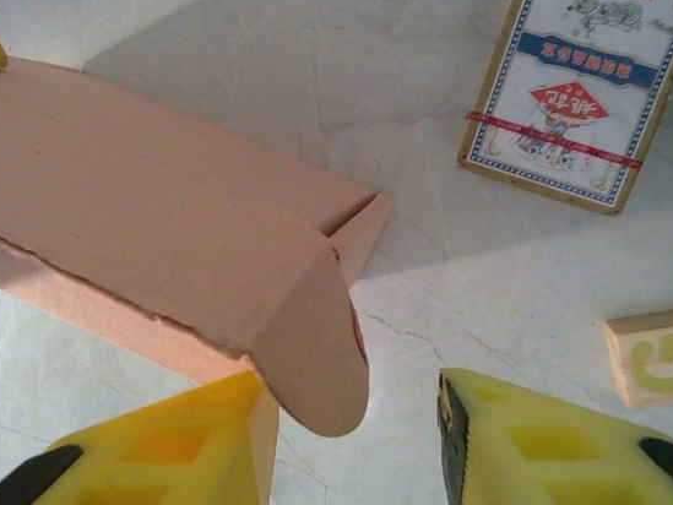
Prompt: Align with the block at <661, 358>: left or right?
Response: Right, judging by the image.

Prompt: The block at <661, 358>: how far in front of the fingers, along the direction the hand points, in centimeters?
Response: 6.4 centimeters or so.

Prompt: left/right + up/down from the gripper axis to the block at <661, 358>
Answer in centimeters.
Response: Move the gripper 11.1 centimeters right and 5.1 centimeters down.

